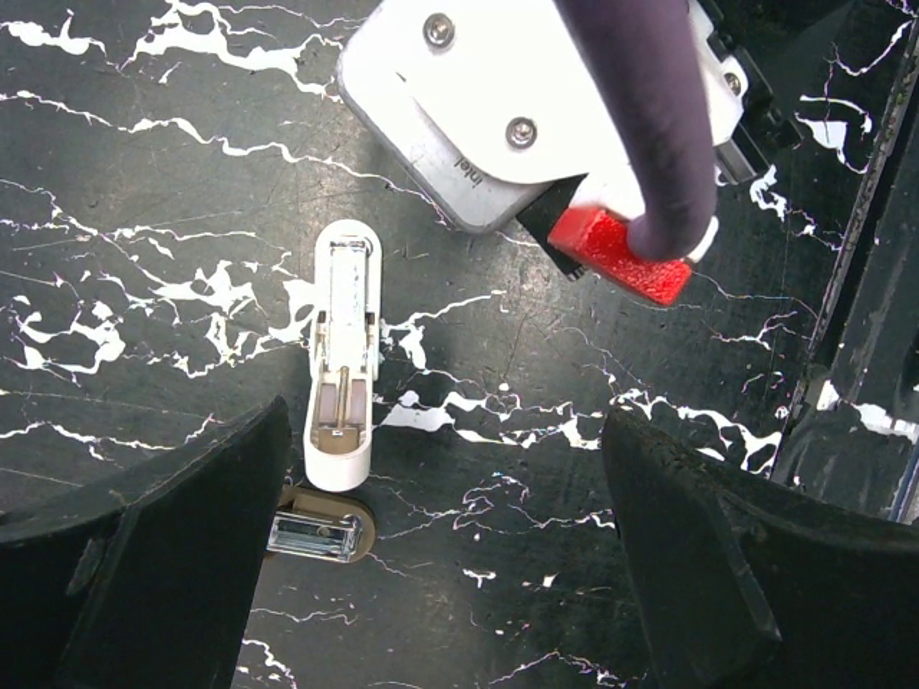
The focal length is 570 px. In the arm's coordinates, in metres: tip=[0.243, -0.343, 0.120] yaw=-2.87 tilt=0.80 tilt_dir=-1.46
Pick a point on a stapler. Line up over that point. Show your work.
Stapler: at (342, 373)
Spot straight below the gripper: (409, 371)
Error right in the picture ≈ -0.028 m
Error up in the picture ≈ 0.003 m
Picture right, in the arm's axes = (cos(yaw), sin(yaw)) = (cos(-2.87), sin(-2.87)) = (-0.963, -0.268)
Picture up, in the arm's axes = (-sin(yaw), cos(yaw)) = (0.268, -0.963)
Move = error right · picture right + error up · picture up = -0.028 · (-0.963, -0.268) + 0.003 · (0.268, -0.963) = (0.028, 0.005) m
Goal = tip + move = (0.243, -0.343) + (0.028, 0.005) = (0.271, -0.338) m
Distance to move = √(0.028² + 0.005²) = 0.028 m
Lined up before moving (within 0.02 m)? 0.028 ≥ 0.02, so no
